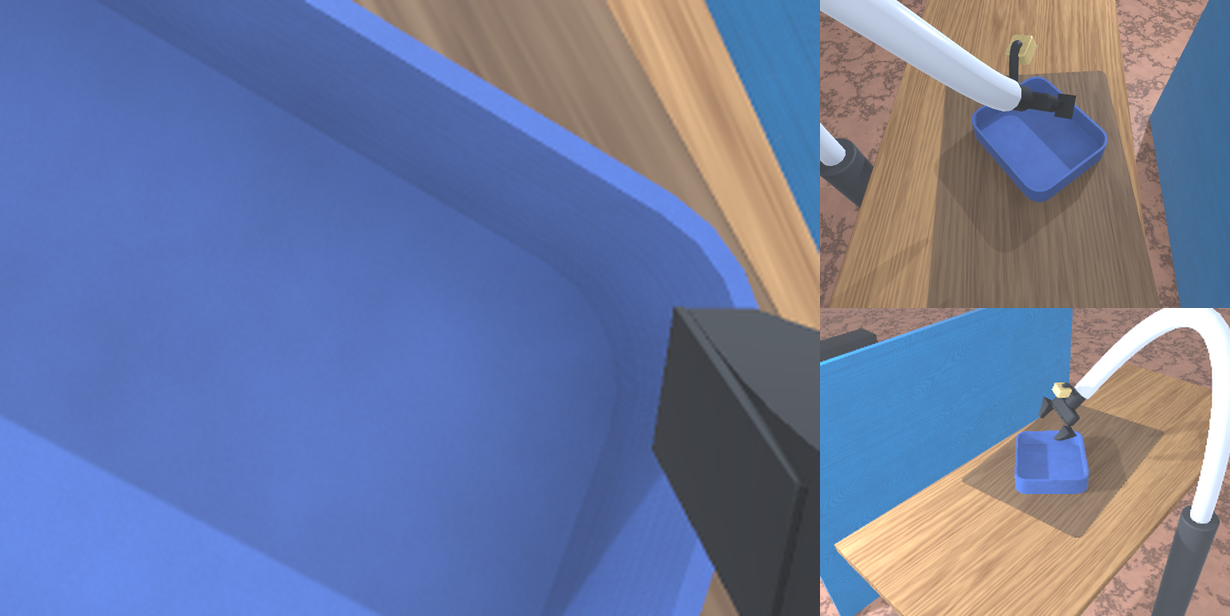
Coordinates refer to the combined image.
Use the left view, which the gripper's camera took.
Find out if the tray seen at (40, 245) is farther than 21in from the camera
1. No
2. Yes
1
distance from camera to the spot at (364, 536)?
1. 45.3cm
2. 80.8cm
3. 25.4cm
3
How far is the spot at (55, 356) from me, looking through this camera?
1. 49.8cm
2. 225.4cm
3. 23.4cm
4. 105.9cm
3
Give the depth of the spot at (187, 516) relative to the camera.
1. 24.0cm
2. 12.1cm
1
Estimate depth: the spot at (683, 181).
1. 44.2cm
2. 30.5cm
2
